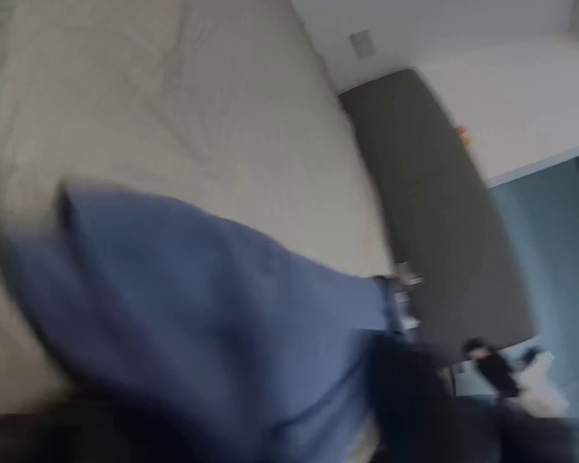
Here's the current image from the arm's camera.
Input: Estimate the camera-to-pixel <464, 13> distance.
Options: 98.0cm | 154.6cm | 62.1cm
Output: 98.0cm
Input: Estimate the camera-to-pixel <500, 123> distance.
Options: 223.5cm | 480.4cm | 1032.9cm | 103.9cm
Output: 103.9cm
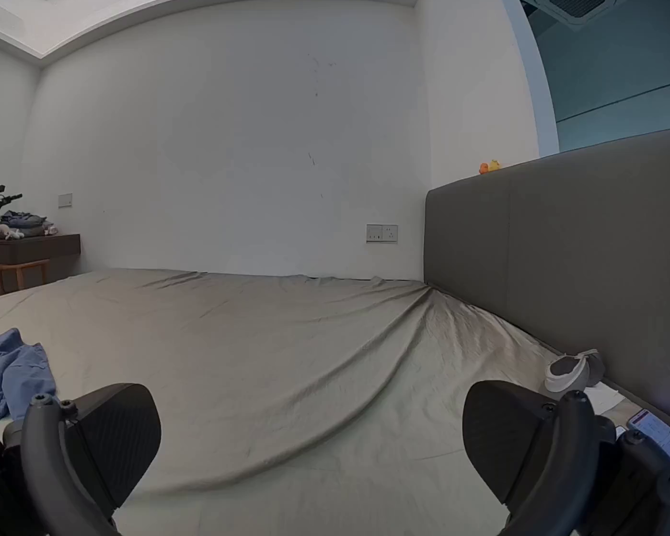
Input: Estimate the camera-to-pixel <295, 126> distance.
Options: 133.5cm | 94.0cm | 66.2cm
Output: 133.5cm
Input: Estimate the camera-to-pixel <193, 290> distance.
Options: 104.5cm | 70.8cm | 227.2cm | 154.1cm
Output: 104.5cm
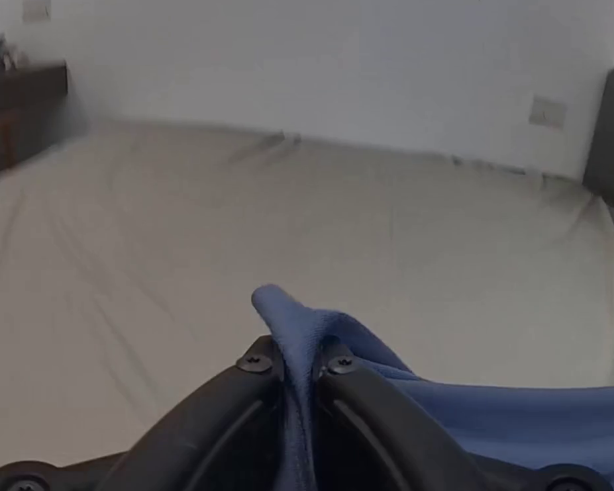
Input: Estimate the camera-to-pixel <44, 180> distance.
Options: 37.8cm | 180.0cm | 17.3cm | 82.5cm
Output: 82.5cm
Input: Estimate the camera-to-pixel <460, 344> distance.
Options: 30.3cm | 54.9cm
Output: 54.9cm
